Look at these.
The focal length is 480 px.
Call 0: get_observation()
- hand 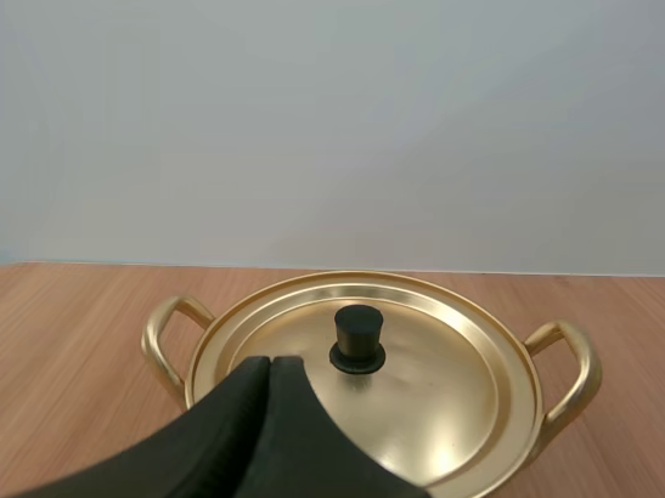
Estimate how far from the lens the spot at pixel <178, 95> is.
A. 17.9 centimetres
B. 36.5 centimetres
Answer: B
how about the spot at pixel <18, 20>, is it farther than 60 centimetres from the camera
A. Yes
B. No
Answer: B
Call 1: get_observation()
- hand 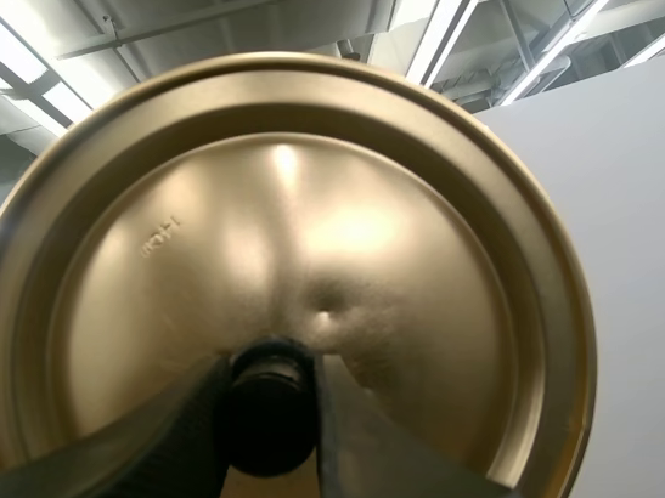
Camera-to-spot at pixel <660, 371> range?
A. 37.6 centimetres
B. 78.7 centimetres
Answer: A
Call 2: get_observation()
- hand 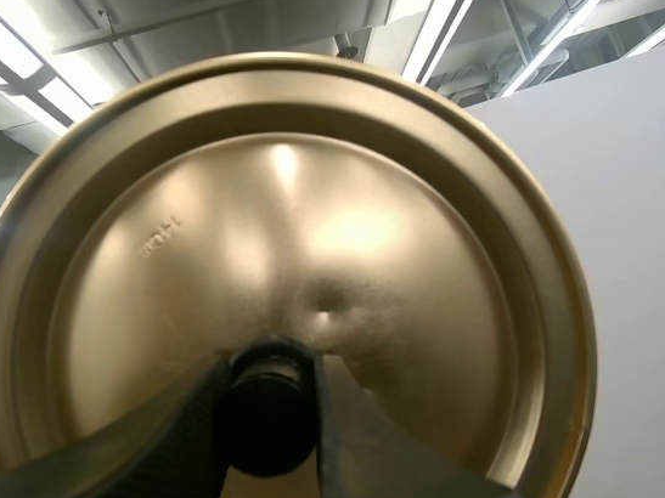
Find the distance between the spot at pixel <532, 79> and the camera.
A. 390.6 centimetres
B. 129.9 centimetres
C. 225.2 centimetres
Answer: C
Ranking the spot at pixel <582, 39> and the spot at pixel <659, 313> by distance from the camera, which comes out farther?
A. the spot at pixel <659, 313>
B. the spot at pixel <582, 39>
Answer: B
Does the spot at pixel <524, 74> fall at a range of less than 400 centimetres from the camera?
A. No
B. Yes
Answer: B
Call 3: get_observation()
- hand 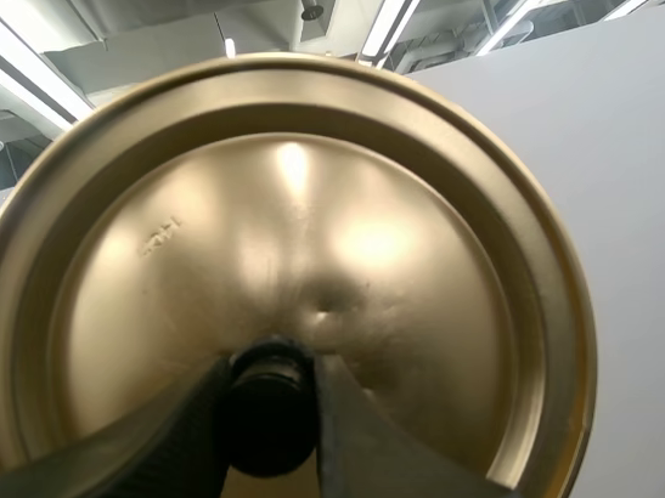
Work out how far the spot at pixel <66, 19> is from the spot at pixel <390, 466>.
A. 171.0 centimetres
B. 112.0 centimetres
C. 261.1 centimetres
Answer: A
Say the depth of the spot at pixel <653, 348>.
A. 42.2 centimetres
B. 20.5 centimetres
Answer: A
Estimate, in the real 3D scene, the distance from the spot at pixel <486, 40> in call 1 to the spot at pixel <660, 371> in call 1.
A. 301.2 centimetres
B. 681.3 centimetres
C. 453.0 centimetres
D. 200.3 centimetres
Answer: D
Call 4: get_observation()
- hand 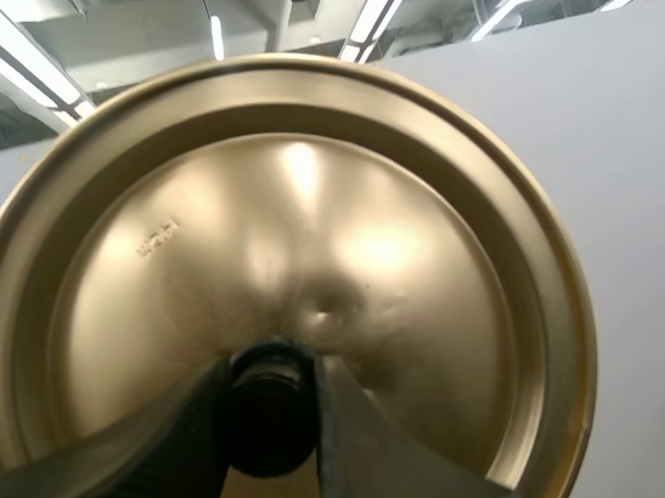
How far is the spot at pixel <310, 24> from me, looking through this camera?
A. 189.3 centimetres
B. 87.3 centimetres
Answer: A
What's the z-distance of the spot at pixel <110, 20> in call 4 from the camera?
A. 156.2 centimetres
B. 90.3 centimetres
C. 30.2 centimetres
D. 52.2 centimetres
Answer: A
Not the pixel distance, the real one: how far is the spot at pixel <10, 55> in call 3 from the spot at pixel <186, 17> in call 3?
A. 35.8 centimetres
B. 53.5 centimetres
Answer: B
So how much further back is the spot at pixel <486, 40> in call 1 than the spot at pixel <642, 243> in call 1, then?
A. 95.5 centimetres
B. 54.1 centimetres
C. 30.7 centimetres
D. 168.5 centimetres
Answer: D
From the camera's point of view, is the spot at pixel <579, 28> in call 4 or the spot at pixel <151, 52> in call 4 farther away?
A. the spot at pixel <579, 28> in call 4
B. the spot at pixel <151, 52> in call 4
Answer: B
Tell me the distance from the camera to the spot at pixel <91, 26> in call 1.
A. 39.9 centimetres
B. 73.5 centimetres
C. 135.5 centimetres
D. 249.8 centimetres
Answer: C
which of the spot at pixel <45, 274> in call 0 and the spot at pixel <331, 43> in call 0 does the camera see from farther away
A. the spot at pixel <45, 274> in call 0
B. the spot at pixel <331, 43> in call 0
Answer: A
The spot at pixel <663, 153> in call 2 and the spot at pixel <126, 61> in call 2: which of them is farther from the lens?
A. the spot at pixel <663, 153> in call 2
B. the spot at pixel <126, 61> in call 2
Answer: B
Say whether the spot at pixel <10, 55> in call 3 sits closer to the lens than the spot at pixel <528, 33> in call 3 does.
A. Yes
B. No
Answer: A
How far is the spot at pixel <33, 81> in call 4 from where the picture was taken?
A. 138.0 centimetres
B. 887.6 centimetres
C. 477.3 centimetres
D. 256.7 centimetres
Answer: A
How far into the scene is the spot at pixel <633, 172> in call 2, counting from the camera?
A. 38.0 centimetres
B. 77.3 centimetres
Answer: A
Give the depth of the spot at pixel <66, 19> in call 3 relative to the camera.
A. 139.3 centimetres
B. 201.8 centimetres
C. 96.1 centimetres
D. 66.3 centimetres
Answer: A
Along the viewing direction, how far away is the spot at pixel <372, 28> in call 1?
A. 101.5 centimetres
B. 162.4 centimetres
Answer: B
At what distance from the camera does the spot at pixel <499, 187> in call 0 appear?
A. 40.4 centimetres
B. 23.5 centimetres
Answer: A
